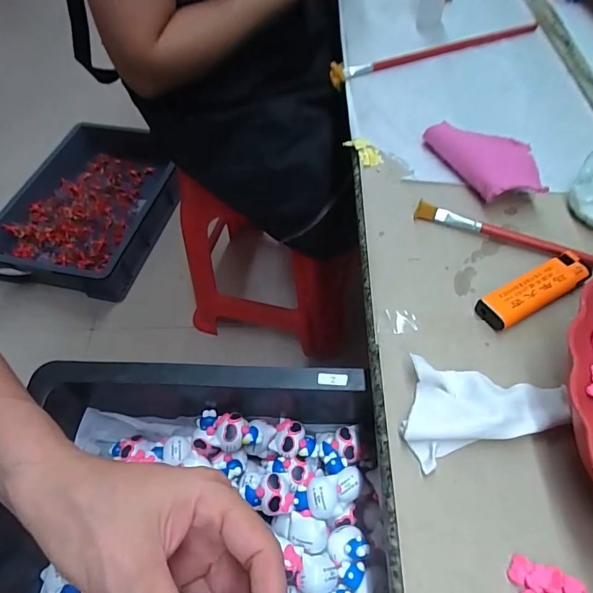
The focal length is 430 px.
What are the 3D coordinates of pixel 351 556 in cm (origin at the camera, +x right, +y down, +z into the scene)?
(3.5, 16.5, 27.3)

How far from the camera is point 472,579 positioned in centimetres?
20.3

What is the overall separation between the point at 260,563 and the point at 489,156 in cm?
31.6

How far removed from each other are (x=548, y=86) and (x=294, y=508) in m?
0.45

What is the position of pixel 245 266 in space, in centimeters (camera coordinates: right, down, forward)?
(-15.6, -9.4, 133.1)

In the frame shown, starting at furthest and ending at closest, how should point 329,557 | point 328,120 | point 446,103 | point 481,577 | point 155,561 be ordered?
point 328,120
point 446,103
point 329,557
point 481,577
point 155,561

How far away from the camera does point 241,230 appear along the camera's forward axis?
4.195 feet

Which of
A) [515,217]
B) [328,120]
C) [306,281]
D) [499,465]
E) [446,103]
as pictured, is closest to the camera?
[499,465]

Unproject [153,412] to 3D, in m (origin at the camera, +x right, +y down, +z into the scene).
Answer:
(-0.111, 0.089, 0.333)

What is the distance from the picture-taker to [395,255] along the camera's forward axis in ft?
1.02

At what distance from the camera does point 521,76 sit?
0.43 metres

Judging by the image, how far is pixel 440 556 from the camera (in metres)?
0.21

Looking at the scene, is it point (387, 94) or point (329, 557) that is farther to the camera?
point (387, 94)

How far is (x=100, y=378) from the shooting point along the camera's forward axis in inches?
11.75

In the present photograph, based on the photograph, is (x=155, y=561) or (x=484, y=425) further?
(x=484, y=425)

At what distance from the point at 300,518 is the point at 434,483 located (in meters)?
0.10

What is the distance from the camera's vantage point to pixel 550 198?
13.37 inches

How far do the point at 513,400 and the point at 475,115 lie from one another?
0.923 ft

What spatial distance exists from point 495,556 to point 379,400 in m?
0.09

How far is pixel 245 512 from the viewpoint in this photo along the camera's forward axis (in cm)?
19.3

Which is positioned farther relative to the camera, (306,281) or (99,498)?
(306,281)

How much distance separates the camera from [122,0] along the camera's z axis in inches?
17.38

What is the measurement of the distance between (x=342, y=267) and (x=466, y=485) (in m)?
1.01
